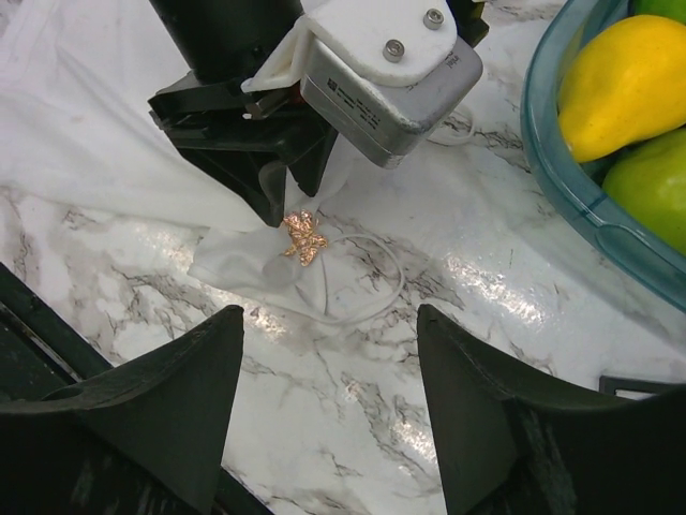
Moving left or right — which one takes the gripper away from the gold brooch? Right.
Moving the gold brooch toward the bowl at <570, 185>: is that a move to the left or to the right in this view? Right.
